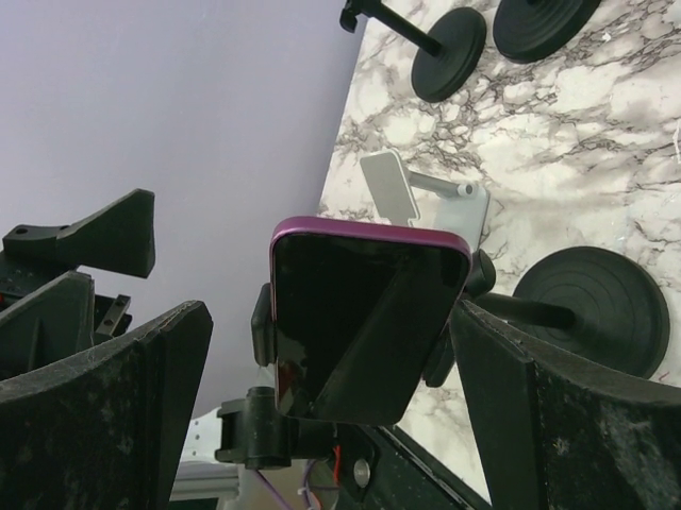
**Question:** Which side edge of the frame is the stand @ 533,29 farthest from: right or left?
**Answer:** left

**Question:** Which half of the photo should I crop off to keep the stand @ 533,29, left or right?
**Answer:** left

